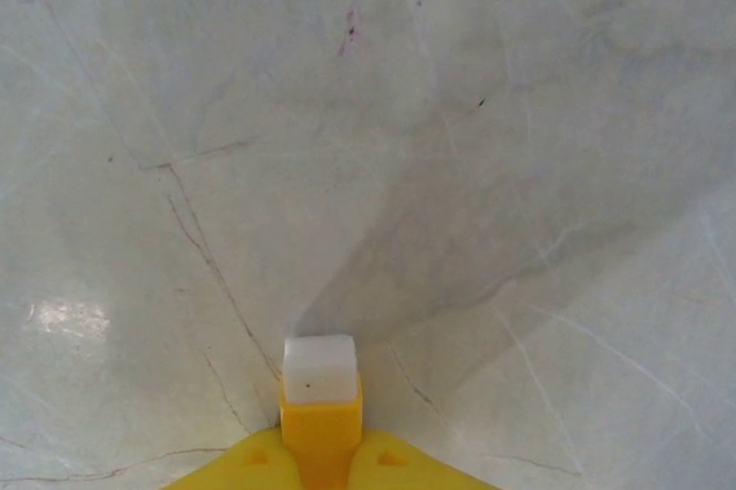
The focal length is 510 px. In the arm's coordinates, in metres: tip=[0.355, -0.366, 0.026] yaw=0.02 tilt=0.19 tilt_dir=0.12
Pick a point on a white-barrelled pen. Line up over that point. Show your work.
White-barrelled pen: at (321, 414)
Going straight down, the gripper lands at: (321, 448)
Gap right in the picture ≈ -0.002 m
Gap up in the picture ≈ 0.016 m
Picture right, in the arm's axes = (cos(yaw), sin(yaw)) = (cos(0.02), sin(0.02)) = (1.000, 0.020)
Picture up, in the arm's axes = (-sin(yaw), cos(yaw)) = (-0.020, 1.000)
Move = gap right × picture right + gap up × picture up = -0.002 × (1.000, 0.020) + 0.016 × (-0.020, 1.000) = (-0.002, 0.016) m
Goal = tip + move = (0.355, -0.366) + (-0.002, 0.016) = (0.353, -0.350) m
Distance to move = √((-0.002)² + 0.016²) = 0.016 m
Lined up before moving (within 0.02 m)? 0.016 < 0.02, so yes
